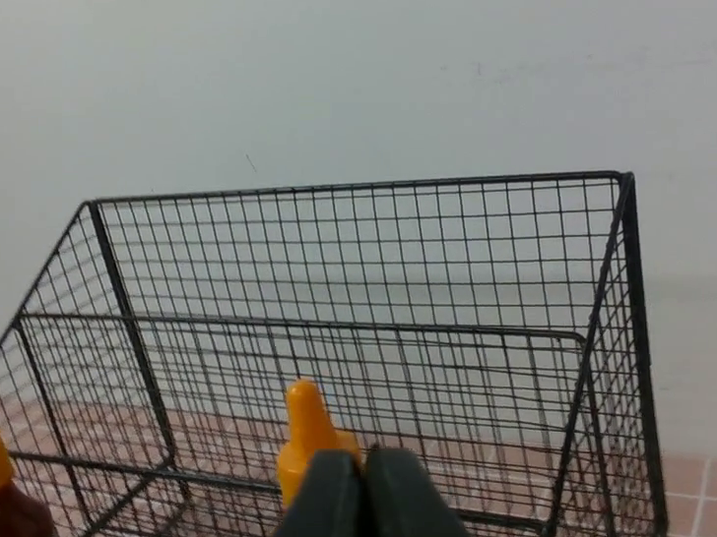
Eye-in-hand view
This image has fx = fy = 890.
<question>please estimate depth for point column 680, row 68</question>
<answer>0.53 m</answer>
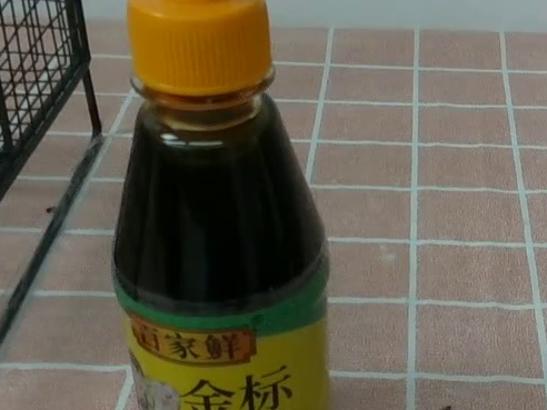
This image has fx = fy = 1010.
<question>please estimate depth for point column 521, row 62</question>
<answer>0.58 m</answer>
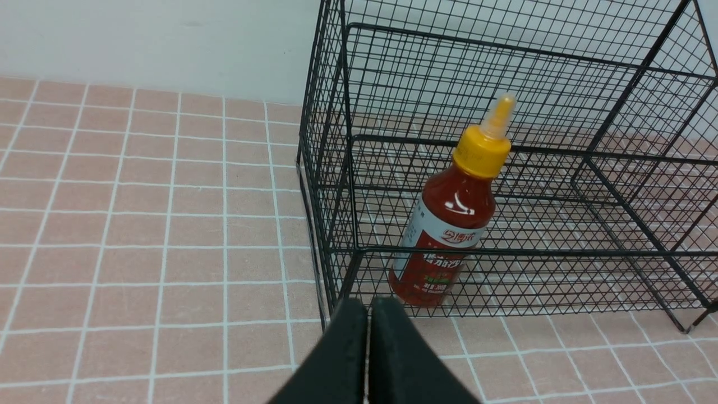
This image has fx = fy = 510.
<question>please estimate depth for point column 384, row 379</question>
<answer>0.09 m</answer>
